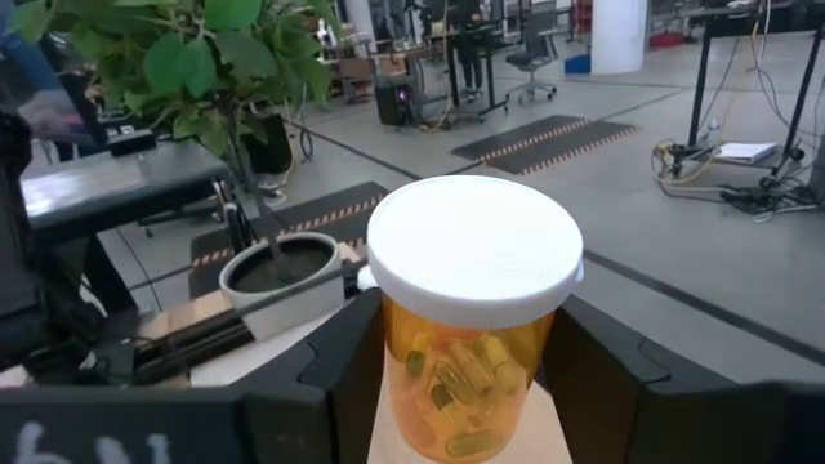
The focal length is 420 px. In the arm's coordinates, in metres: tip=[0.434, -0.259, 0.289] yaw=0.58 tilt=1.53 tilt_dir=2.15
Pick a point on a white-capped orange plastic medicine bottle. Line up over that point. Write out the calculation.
White-capped orange plastic medicine bottle: at (473, 240)
Spot straight below the gripper: (457, 305)
Offset right in the image: about 0.005 m
Offset up in the image: about -0.016 m, after correcting for the viewing angle (in raw pixels, the point is above the landing spot)
Image right, in the arm's axes = (cos(yaw), sin(yaw)) = (cos(0.58), sin(0.58)) = (0.836, 0.548)
Image up, in the arm's axes = (-sin(yaw), cos(yaw)) = (-0.548, 0.836)
Move = offset right * image right + offset up * image up = 0.005 * (0.836, 0.548) + (-0.016) * (-0.548, 0.836) = (0.013, -0.011) m
Goal = tip + move = (0.434, -0.259) + (0.013, -0.011) = (0.447, -0.270) m
Distance to move = sqrt(0.013^2 + (-0.011)^2) = 0.017 m
Lined up before the move (within 0.02 m)? 0.017 < 0.02, so yes
